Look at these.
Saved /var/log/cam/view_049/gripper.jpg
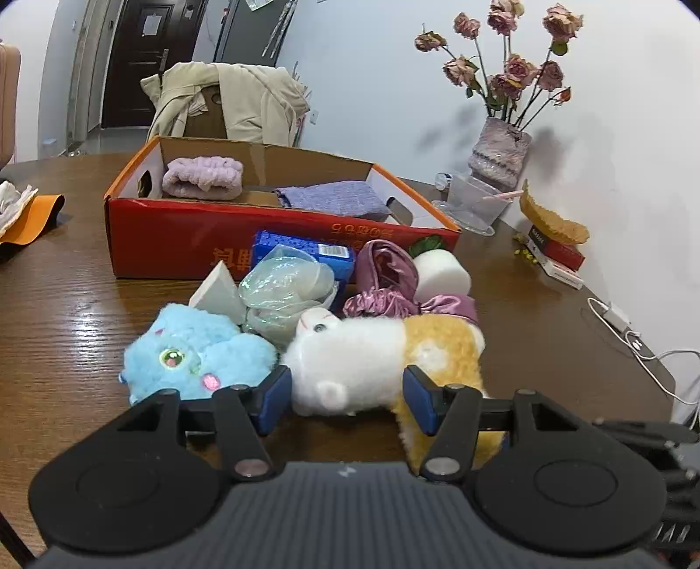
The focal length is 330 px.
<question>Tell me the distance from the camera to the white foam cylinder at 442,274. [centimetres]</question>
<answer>~28.1 centimetres</answer>
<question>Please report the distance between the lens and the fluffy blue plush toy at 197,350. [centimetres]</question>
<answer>~15.6 centimetres</answer>
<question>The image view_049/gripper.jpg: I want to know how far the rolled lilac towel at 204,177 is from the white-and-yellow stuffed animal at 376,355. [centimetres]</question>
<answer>~31.2 centimetres</answer>
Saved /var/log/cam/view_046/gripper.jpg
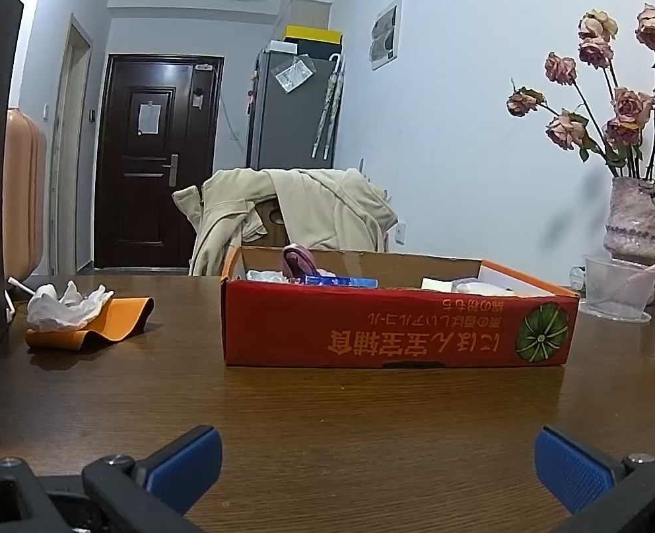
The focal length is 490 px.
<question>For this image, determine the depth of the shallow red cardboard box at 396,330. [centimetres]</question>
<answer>~40.9 centimetres</answer>
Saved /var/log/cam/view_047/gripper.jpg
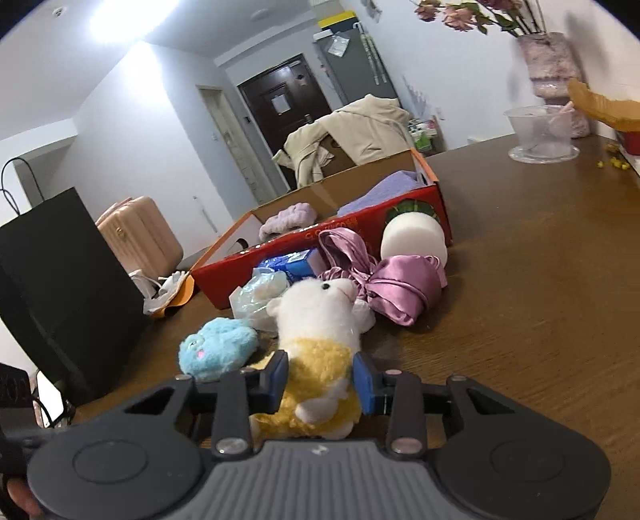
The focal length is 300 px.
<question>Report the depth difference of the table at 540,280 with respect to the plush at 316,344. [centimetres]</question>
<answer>~5.4 centimetres</answer>
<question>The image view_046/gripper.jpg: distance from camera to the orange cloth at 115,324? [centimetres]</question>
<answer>~45.6 centimetres</answer>
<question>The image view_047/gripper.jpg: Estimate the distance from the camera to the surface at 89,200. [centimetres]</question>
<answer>~275.4 centimetres</answer>
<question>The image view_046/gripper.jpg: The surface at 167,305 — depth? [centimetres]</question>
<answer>~58.1 centimetres</answer>
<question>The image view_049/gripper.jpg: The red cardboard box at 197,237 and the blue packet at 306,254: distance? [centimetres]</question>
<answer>~9.0 centimetres</answer>
